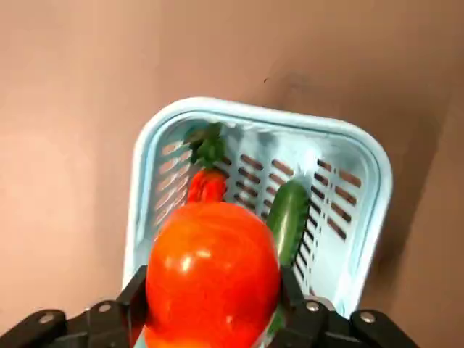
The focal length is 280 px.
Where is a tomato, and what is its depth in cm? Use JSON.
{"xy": [213, 273], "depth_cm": 11.9}
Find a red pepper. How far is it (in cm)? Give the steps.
Position in the image: (208, 181)
Opposite edges: (191, 185), (225, 185)
Apparent size = 225 − 191 = 34 px
Actual size ≈ 4.2 cm
Distance = focal length × actual size / apparent size = 280 × 4.2 / 34 = 34.6 cm
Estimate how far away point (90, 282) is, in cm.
41.1
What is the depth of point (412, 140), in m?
0.357
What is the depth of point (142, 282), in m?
0.128
